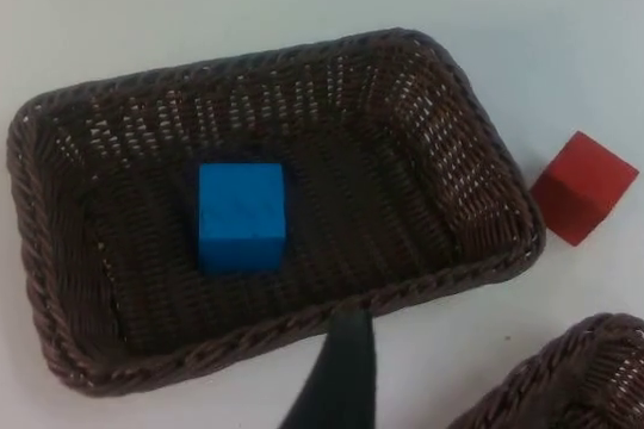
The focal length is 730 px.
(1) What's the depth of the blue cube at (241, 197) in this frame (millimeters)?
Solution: 424 millimeters.
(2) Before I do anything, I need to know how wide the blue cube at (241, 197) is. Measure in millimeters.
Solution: 49 millimeters.
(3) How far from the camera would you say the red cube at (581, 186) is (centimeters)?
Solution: 49.0 centimeters.
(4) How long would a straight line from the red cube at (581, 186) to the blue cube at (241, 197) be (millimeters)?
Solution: 229 millimeters.
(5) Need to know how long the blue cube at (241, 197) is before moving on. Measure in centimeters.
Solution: 6.9 centimeters.
